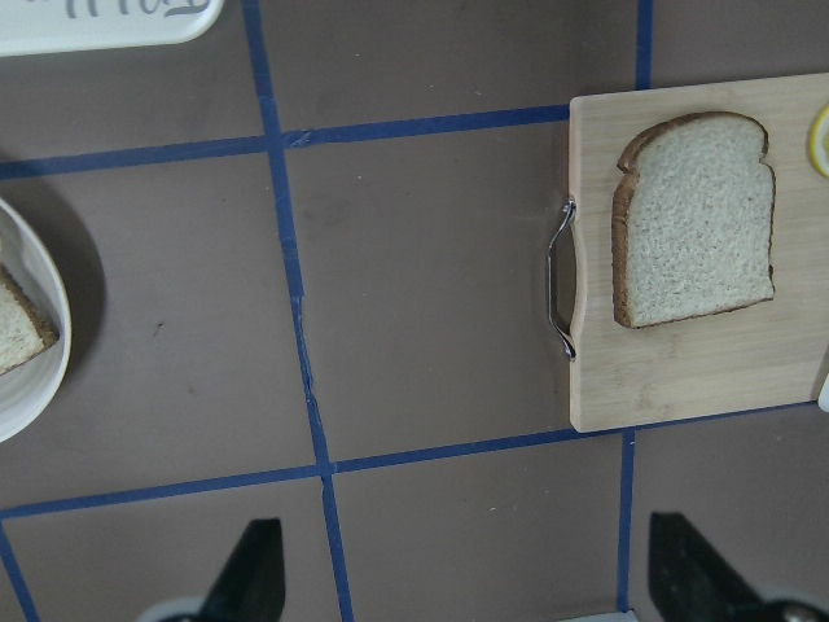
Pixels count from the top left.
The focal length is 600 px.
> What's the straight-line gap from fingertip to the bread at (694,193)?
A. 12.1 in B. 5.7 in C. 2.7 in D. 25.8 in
A
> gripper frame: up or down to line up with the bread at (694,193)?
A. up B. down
A
